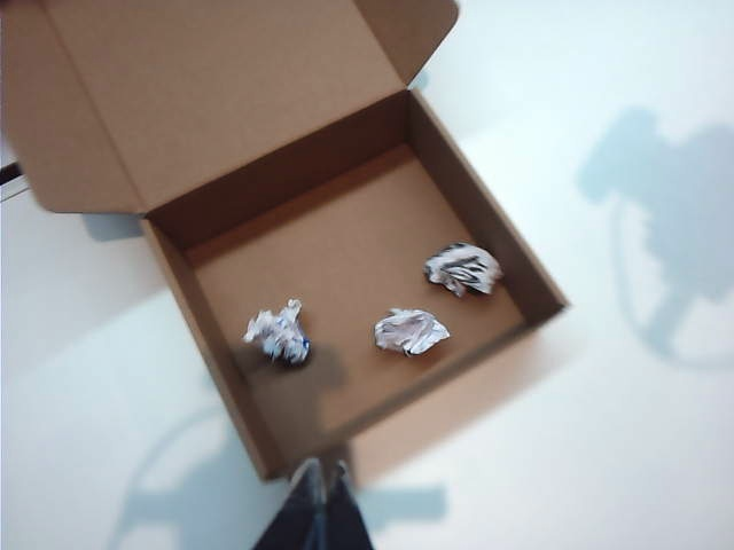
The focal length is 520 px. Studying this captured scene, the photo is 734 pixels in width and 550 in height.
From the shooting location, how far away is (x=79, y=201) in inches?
12.19

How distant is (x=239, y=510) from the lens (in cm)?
33.5

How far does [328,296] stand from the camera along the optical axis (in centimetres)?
37.4

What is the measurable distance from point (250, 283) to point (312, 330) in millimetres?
58

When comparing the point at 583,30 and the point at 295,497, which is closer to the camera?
the point at 295,497

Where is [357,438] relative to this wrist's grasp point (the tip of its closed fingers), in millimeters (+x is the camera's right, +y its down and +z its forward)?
(-4, 70, 252)

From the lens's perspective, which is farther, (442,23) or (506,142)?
(506,142)

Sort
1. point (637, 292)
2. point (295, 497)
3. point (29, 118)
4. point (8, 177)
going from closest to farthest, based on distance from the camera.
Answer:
point (295, 497)
point (29, 118)
point (637, 292)
point (8, 177)

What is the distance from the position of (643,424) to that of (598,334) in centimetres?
6.5

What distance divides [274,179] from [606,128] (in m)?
0.26

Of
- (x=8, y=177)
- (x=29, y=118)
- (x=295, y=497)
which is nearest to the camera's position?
(x=295, y=497)

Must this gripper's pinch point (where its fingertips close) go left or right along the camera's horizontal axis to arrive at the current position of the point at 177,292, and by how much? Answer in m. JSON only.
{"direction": "left", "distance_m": 0.111}

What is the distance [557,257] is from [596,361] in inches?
3.09

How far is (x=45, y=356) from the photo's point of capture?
1.204ft

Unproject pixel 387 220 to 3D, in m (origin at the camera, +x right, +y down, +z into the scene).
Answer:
(0.008, -0.042, 0.391)

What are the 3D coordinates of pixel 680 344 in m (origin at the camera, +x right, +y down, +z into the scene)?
(0.210, 0.047, 0.361)

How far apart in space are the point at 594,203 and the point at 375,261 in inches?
6.76

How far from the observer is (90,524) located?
0.34 m

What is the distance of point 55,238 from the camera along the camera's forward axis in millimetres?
393

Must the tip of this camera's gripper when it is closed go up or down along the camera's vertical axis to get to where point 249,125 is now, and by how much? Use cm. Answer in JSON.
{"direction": "up", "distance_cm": 13.8}

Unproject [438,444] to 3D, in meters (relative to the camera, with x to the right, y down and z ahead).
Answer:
(0.041, 0.111, 0.345)

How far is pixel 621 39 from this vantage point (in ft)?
1.44

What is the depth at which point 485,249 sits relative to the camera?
14.50 inches

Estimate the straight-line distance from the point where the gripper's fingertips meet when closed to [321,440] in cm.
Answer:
25.9

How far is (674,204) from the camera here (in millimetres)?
393

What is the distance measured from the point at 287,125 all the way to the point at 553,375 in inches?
9.71
